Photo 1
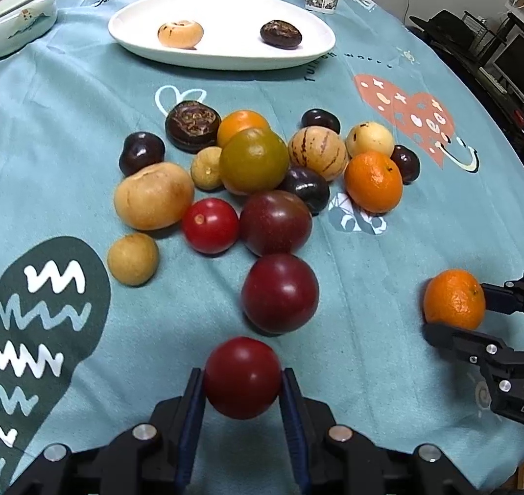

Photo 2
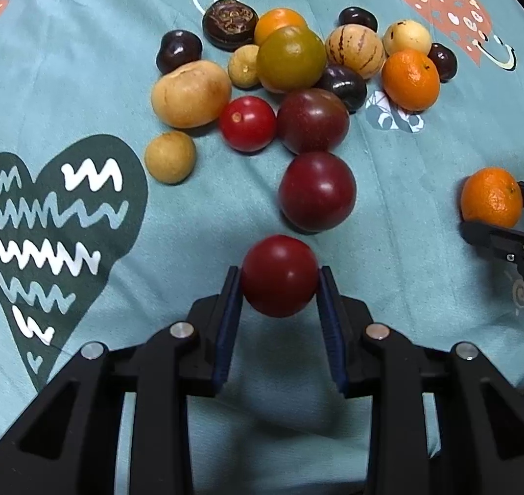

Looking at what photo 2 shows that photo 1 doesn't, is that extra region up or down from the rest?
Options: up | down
down
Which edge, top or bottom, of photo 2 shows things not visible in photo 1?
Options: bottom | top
bottom
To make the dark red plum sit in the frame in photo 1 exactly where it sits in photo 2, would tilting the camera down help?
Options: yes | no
yes
